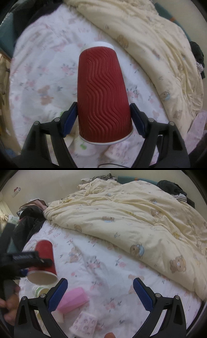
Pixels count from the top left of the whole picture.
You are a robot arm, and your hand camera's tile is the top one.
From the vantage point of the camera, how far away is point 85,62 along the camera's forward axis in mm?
102

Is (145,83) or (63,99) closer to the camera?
(63,99)

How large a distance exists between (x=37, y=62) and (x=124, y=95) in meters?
0.314

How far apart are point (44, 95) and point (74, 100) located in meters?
0.108

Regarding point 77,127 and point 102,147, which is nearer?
point 77,127

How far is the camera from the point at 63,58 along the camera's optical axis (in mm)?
252

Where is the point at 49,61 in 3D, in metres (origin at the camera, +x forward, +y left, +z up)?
(0.233, 0.199, 0.076)

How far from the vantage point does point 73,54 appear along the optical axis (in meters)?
0.264

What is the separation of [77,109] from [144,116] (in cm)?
8.4

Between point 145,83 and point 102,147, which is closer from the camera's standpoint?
point 102,147

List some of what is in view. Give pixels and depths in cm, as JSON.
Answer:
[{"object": "floral sheet", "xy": [42, 72], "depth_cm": 21.9}, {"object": "red ribbed paper cup", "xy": [102, 93], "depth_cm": 8.7}]

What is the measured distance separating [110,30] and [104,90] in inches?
11.41

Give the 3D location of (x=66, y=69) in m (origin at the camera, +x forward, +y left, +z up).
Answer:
(0.248, 0.129, 0.045)

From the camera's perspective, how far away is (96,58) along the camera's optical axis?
0.330 feet

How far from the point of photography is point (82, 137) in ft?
0.265

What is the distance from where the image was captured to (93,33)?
0.985 feet

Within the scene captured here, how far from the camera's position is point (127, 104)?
3.78 inches

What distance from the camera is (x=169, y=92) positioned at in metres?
0.250
